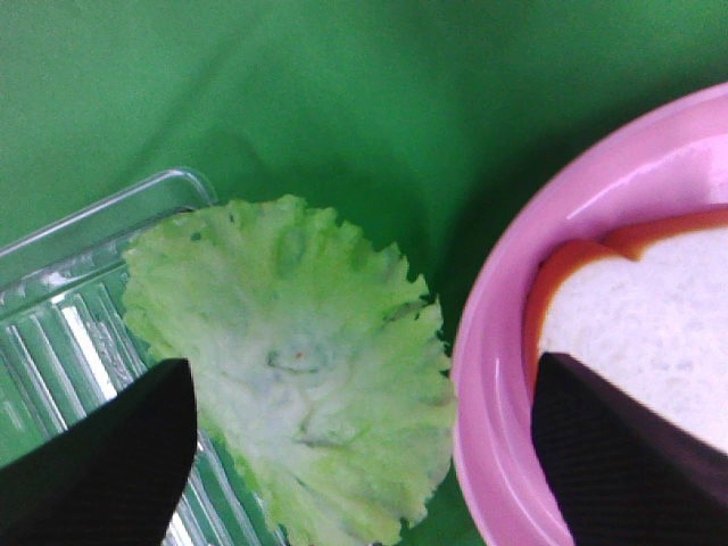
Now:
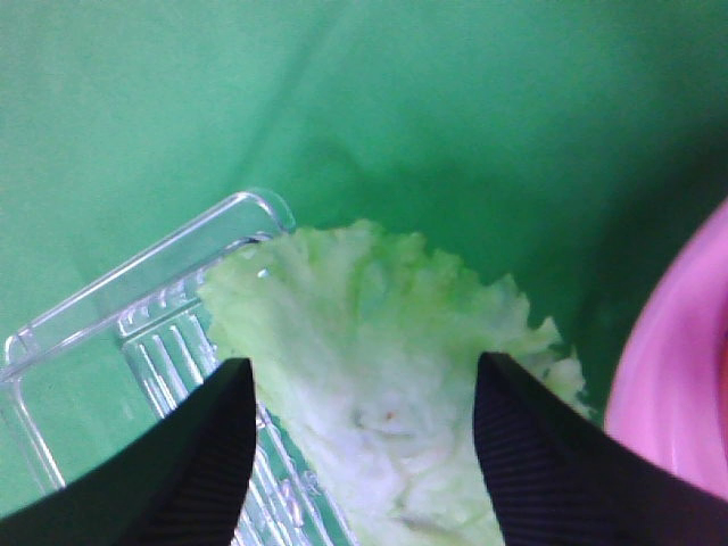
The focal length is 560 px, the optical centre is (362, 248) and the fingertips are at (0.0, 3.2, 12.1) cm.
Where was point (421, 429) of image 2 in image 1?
[324, 364]
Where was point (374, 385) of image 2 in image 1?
[288, 330]
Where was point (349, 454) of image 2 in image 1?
[262, 391]
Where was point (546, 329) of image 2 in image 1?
[418, 283]
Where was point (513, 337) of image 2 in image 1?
[395, 290]
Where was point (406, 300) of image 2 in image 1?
[318, 261]
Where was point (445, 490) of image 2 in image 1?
[339, 412]
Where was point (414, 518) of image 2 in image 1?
[313, 438]
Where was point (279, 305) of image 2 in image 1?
[207, 265]
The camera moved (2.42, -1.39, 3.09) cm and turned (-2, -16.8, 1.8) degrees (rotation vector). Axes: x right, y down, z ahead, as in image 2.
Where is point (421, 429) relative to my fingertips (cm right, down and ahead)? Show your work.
Match in image 1: (324, 364)
Lens distortion: small
With the camera's turn undone = (324, 364) rotated by (2, 16.8, -1.8) degrees = (494, 345)
Disparity in y = 345 - 429 = -84 px
Pixels from centre = 345 - 248 = 97 px
Depth = (focal length × move down - pixels from centre × move ahead) / disparity = (560 × (-1.39) - 97 × 3.09) / (-84) = (-778.4 - 299.73) / (-84) = -1078.13 / (-84) = 12.8 cm
Right of the camera = (x - centre x) × depth / focal length = (421 - 362) × 12.8 / 560 = 1.3 cm
Down from the camera = (y - centre y) × depth / focal length = (429 - 248) × 12.8 / 560 = 4.1 cm
From the fingertips = (right, down, depth) - fingertips = (1.3, 4.1, 12.8) - (0.0, 3.2, 12.1) = (1.3, 0.9, 0.7) cm
Between the fingers? maybe
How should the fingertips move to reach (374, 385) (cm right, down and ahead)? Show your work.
Match in image 1: (288, 330)
Lens distortion: small
With the camera's turn undone = (288, 330) rotated by (2, 16.8, -1.8) degrees = (456, 310)
Disparity in x = 456 - 374 = 82 px
Pixels from centre = 456 - 362 = 94 px
Depth = (focal length × move right - pixels from centre × move ahead) / disparity = (560 × 2.42 - 94 × 3.09) / 82 = (1355.2 - 290.46) / 82 = 1064.74 / 82 = 13.0 cm
Right of the camera = (x - centre x) × depth / focal length = (374 - 362) × 13.0 / 560 = 0.3 cm
Down from the camera = (y - centre y) × depth / focal length = (385 - 248) × 13.0 / 560 = 3.2 cm
From the fingertips = (right, down, depth) - fingertips = (0.3, 3.2, 13.0) - (0.0, 3.2, 12.1) = (0.3, 0.0, 0.9) cm
Between the fingers? maybe
